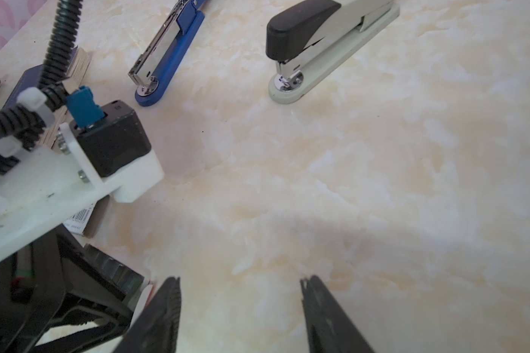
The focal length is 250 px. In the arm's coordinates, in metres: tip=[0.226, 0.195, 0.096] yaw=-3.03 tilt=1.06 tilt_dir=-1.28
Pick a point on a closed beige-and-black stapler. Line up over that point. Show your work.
Closed beige-and-black stapler: pixel (331, 36)
Spot straight below the gripper: (278, 302)
Offset right in the picture ≈ 0.071 m
Offset up in the picture ≈ 0.190 m
Picture right, in the arm's axes = (cos(yaw), sin(yaw)) = (cos(-3.03), sin(-3.03)) = (-0.994, -0.111)
Picture up, in the arm's axes = (-sin(yaw), cos(yaw)) = (0.111, -0.994)
Move = offset right × picture right + offset up × picture up = 0.071 × (-0.994, -0.111) + 0.190 × (0.111, -0.994) = (-0.049, -0.197) m
Goal = tip + move = (0.226, 0.195) + (-0.049, -0.197) = (0.177, -0.002) m
Distance to move = √((-0.049)² + (-0.197)²) = 0.203 m
Lined up before moving (within 0.02 m)? 0.203 ≥ 0.02, so no
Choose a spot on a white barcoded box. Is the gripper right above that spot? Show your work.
White barcoded box: pixel (82, 223)
Spot straight below the gripper: (278, 302)
Offset right in the picture ≈ -0.173 m
Offset up in the picture ≈ 0.062 m
Picture right, in the arm's axes = (cos(yaw), sin(yaw)) = (cos(-3.03), sin(-3.03)) = (-0.994, -0.111)
Picture up, in the arm's axes = (-sin(yaw), cos(yaw)) = (0.111, -0.994)
Move = offset right × picture right + offset up × picture up = -0.173 × (-0.994, -0.111) + 0.062 × (0.111, -0.994) = (0.179, -0.042) m
Goal = tip + move = (0.226, 0.195) + (0.179, -0.042) = (0.405, 0.153) m
Distance to move = √(0.179² + (-0.042)²) = 0.184 m
Lined up (within 0.02 m)? 0.184 ≥ 0.02, so no
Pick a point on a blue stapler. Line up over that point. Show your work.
Blue stapler: pixel (182, 25)
Spot straight below the gripper: (278, 302)
Offset right in the picture ≈ -0.095 m
Offset up in the picture ≈ 0.293 m
Picture right, in the arm's axes = (cos(yaw), sin(yaw)) = (cos(-3.03), sin(-3.03)) = (-0.994, -0.111)
Picture up, in the arm's axes = (-sin(yaw), cos(yaw)) = (0.111, -0.994)
Move = offset right × picture right + offset up × picture up = -0.095 × (-0.994, -0.111) + 0.293 × (0.111, -0.994) = (0.127, -0.281) m
Goal = tip + move = (0.226, 0.195) + (0.127, -0.281) = (0.353, -0.086) m
Distance to move = √(0.127² + (-0.281)²) = 0.308 m
Lined up before moving (within 0.02 m)? 0.308 ≥ 0.02, so no
